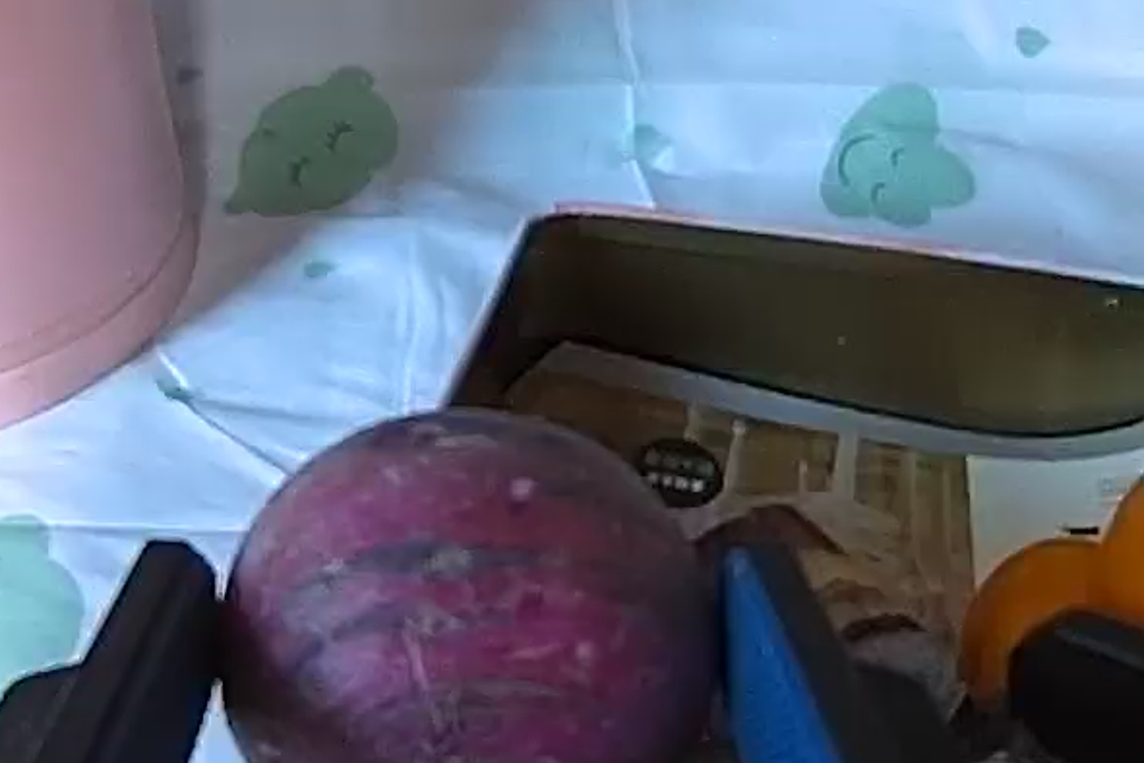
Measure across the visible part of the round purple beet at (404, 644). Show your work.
Real size ≈ 4.6 cm
Edge pixels: (227, 644), (715, 644)
Size in the image = 715 - 227 = 488 px
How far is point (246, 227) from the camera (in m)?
0.323
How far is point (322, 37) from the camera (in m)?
0.363
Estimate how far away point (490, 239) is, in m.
0.311
